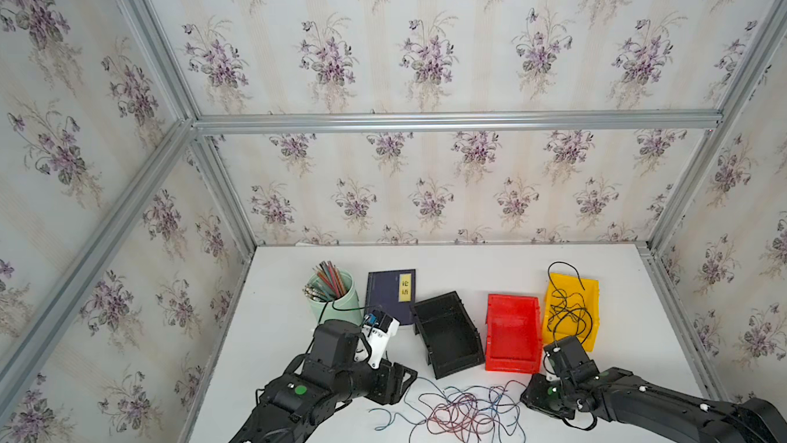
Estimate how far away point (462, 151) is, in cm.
106.3
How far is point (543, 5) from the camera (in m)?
0.828
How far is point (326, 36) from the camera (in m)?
0.860
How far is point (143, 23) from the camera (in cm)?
78.9
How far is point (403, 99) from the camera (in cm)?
96.0
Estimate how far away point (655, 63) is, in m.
0.906
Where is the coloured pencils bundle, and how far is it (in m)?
(326, 282), 0.978 m
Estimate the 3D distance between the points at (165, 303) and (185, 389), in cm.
20.8
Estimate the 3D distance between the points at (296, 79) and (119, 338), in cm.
62.3
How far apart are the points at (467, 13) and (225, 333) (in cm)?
90.6
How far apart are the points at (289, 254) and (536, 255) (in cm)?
72.9
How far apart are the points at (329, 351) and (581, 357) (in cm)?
42.1
